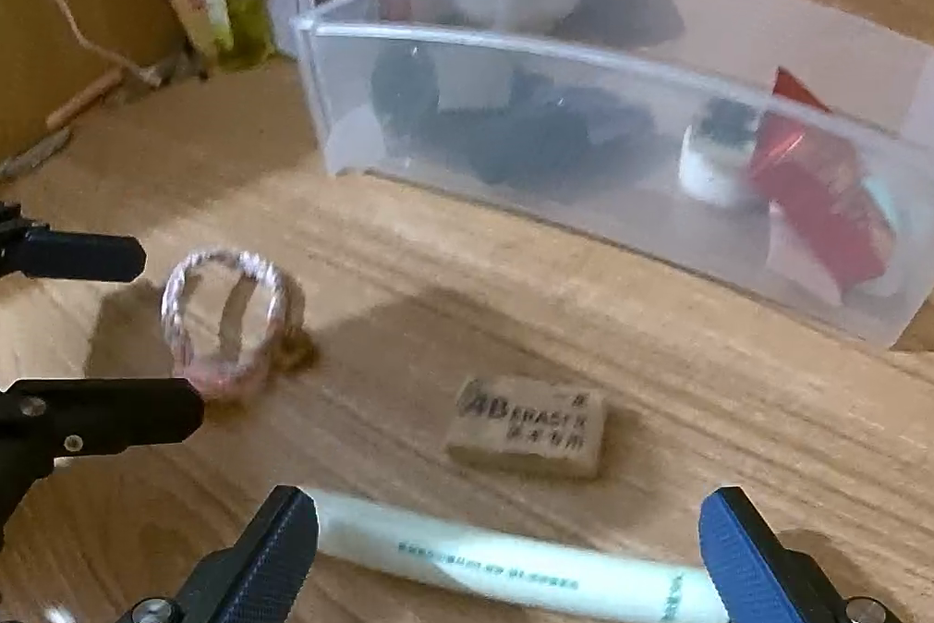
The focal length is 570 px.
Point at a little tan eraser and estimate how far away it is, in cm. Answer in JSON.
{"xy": [526, 429], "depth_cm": 14.5}
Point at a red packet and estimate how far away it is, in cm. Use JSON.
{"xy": [819, 189], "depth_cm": 14.5}
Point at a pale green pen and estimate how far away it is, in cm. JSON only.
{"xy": [515, 570], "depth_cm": 11.7}
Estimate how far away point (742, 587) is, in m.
0.089
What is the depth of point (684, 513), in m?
0.139
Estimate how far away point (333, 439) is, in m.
0.158
